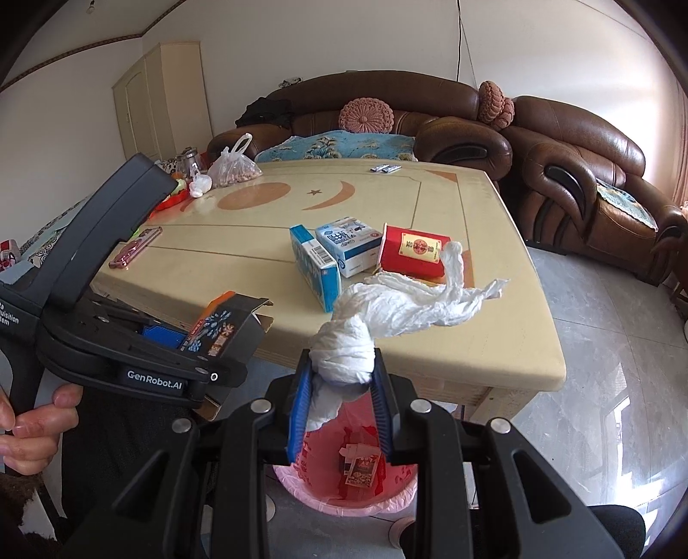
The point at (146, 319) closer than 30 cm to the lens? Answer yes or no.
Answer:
yes
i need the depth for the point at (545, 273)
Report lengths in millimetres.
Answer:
1006 mm
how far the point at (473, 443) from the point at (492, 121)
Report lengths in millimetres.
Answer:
1954 mm
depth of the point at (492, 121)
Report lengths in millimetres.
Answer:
1280 mm
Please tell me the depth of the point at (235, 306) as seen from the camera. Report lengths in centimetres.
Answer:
19.5 cm
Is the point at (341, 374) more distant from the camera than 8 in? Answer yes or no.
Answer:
no
